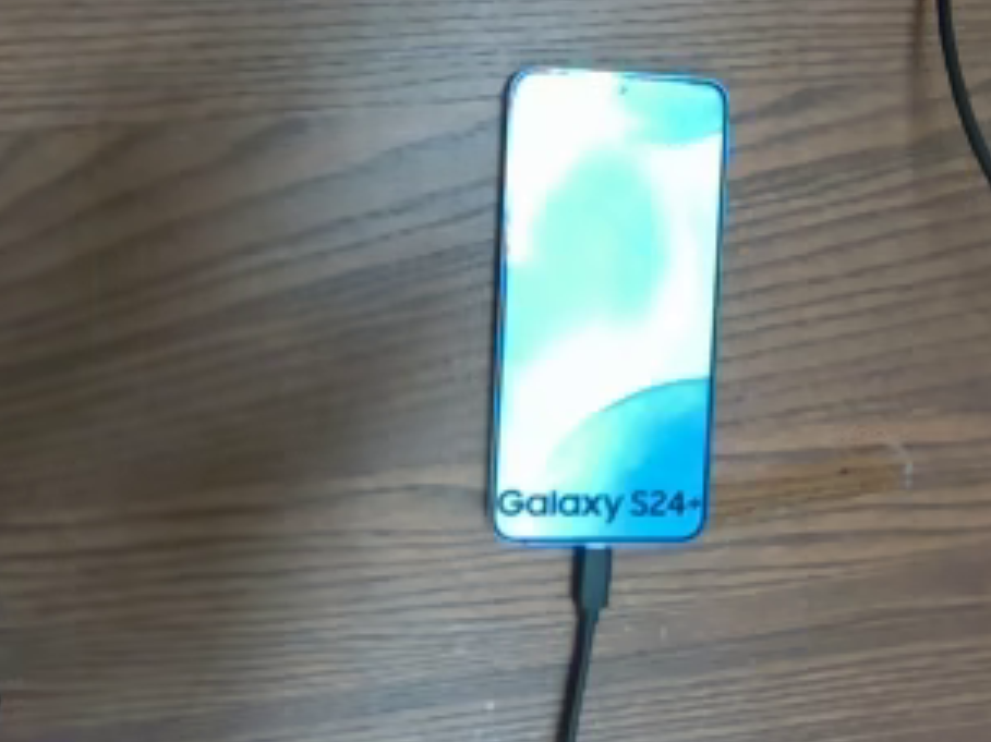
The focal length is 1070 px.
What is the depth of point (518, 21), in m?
0.356
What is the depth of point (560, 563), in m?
0.364
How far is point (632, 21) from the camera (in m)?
0.362
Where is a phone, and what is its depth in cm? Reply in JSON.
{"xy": [613, 148], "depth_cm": 35.3}
